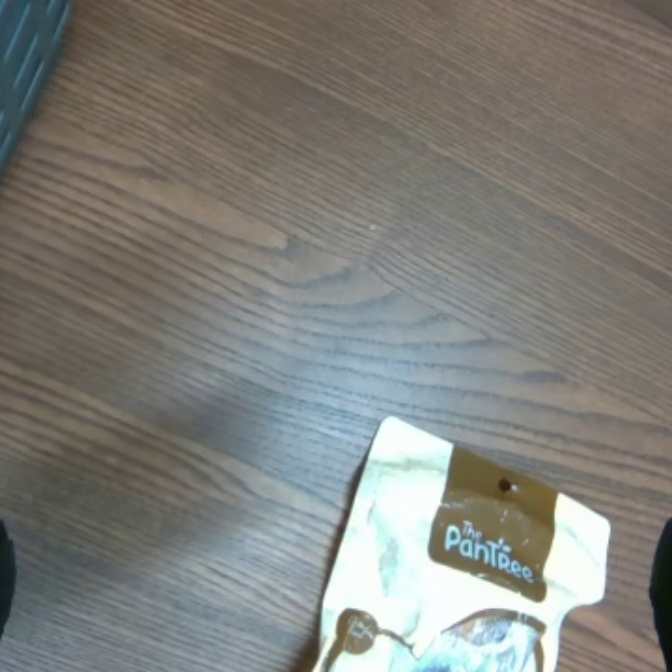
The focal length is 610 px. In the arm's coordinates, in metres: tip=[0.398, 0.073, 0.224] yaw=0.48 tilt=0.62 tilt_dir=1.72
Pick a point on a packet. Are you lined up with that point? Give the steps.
Packet: pixel (473, 553)
Spot straight below the gripper: (219, 453)
Offset right in the picture ≈ 0.138 m
Offset up in the picture ≈ -0.054 m
Picture right, in the arm's axes = (cos(yaw), sin(yaw)) = (cos(0.48), sin(0.48)) = (0.887, 0.462)
Picture up, in the arm's axes = (-sin(yaw), cos(yaw)) = (-0.462, 0.887)
Move = offset right * picture right + offset up * picture up = 0.138 * (0.887, 0.462) + (-0.054) * (-0.462, 0.887) = (0.147, 0.016) m
New position = tip + move = (0.398, 0.073) + (0.147, 0.016) = (0.545, 0.089) m
Length of the move = sqrt(0.147^2 + 0.016^2) = 0.148 m
Lined up (within 0.02 m)? 0.148 >= 0.02, so no
